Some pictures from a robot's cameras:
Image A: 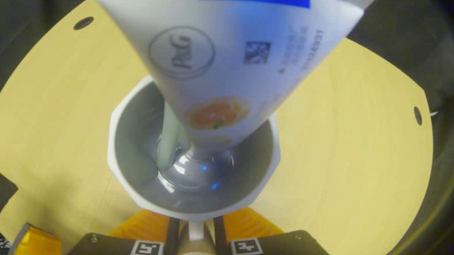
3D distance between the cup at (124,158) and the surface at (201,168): 0.074 m
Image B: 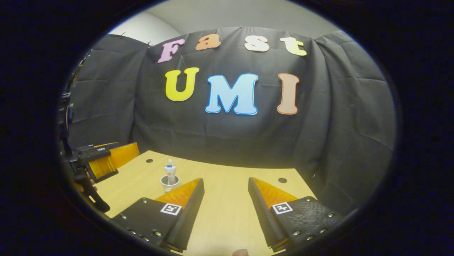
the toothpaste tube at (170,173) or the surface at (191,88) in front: the toothpaste tube at (170,173)
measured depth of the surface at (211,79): 0.706 m
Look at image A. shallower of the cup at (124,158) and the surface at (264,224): the cup at (124,158)
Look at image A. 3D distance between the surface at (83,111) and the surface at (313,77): 0.330 m
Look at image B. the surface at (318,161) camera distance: 0.626 m
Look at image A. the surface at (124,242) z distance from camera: 0.062 m
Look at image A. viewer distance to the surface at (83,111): 0.191 m
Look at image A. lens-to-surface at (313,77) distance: 0.242 m
